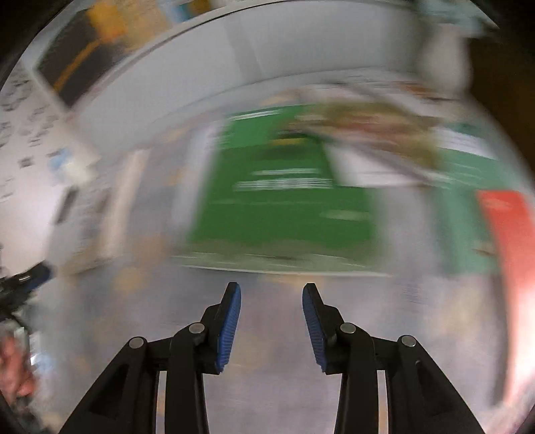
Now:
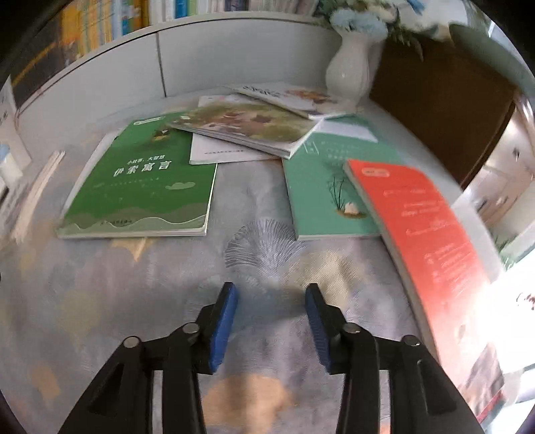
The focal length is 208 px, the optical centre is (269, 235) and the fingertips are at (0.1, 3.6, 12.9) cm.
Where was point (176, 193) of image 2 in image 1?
[338, 224]
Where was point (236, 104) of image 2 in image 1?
[355, 103]
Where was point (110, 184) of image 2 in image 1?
[239, 203]
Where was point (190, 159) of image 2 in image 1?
[338, 178]
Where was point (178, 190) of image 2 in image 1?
[339, 220]
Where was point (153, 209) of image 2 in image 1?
[318, 243]
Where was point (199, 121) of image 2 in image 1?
[325, 125]
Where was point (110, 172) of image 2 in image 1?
[230, 185]
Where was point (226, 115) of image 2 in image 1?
[354, 119]
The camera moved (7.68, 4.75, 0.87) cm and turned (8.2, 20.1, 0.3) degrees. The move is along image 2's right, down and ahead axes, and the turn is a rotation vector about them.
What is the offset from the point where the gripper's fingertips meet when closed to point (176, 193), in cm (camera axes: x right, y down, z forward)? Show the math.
In image 1: (338, 224)
Lens distortion: too large to triangulate
Estimated depth ≈ 15.5 cm
Right of the camera ≈ -7.6 cm
Down from the camera ≈ -3.5 cm
Offset = (right, down, depth) − fingertips = (-7.6, -3.5, 15.5) − (0.1, 3.6, 12.9) = (-7.7, -7.1, 2.6) cm
Would the fingertips close on that exact spot? no
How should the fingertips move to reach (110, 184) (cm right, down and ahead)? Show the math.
In image 1: (239, 203)
Lens distortion: too large to triangulate
Estimated depth ≈ 15.7 cm
Right of the camera ≈ -16.0 cm
Down from the camera ≈ -5.2 cm
Offset = (right, down, depth) − fingertips = (-16.0, -5.2, 15.7) − (0.1, 3.6, 12.9) = (-16.1, -8.8, 2.8) cm
Would the fingertips close on that exact spot? no
